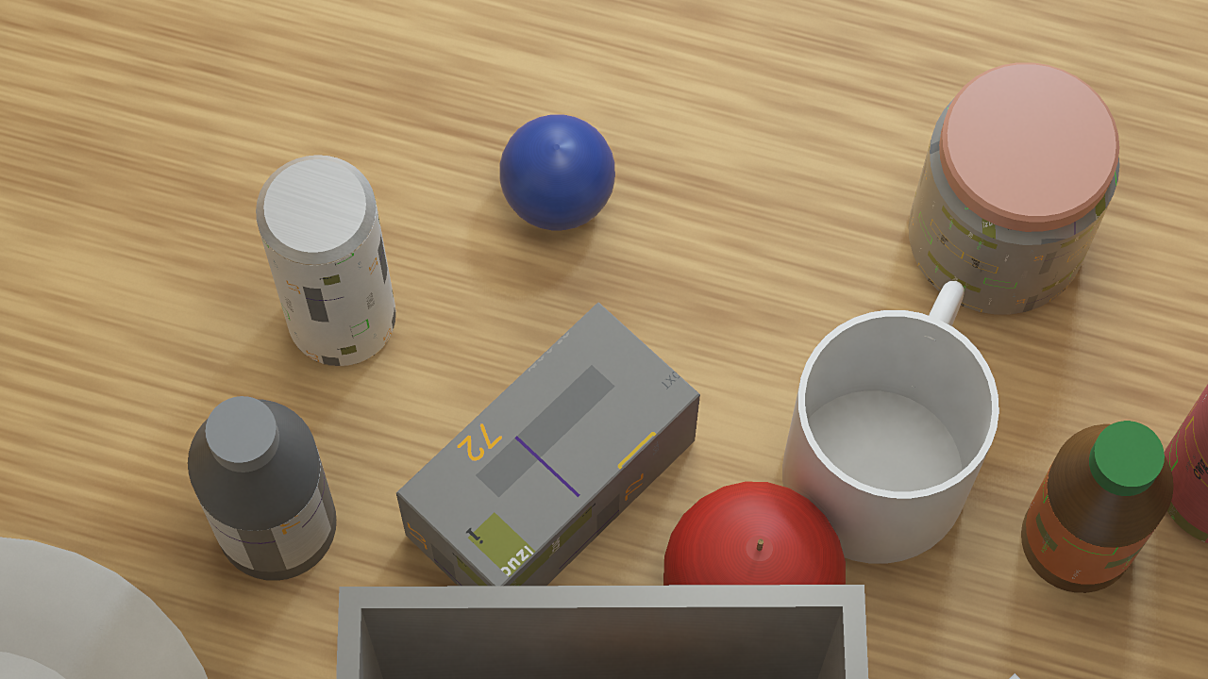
* **point-to-point distance the jar located at (1015, 187)–the can located at (327, 258):** 0.31 meters.
* **est. distance point (1075, 523) to the box located at (551, 458):** 0.23 meters.
* **lens-to-box located at (551, 458) distance:** 1.15 meters.
* **Euclidean point (503, 402)–point (149, 162):** 0.25 meters.
* **point (149, 162) observed depth:** 1.28 meters.
* **range to the can located at (327, 258):** 1.12 meters.
* **point (941, 346) distance from the bottle located at (262, 488):** 0.31 meters.
